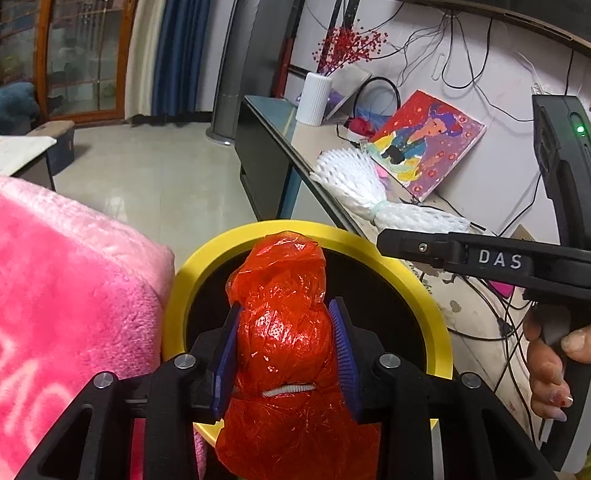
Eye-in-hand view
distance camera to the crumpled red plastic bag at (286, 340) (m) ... 0.091
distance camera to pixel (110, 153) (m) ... 1.343
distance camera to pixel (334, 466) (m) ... 0.074
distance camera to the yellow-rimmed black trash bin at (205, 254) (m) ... 0.259
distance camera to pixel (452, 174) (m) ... 0.714
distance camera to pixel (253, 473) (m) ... 0.072
